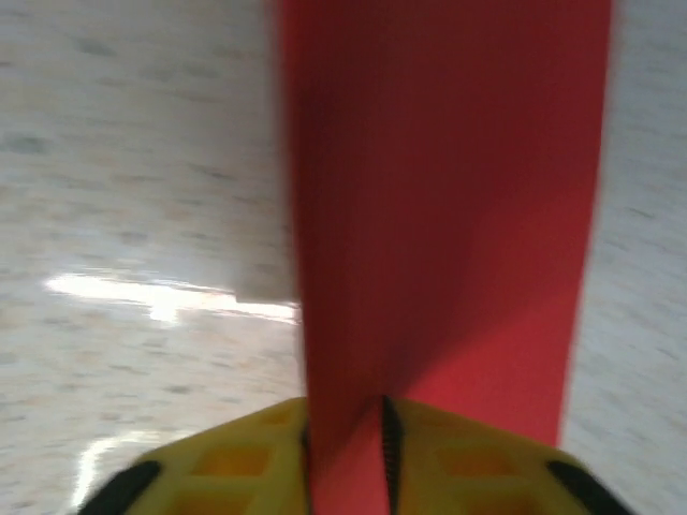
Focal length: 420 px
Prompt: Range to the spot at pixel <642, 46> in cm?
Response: ~9.9 cm.

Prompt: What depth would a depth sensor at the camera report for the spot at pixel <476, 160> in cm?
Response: ~10.4 cm.

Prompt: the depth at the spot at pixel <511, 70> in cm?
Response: ~9.6 cm.

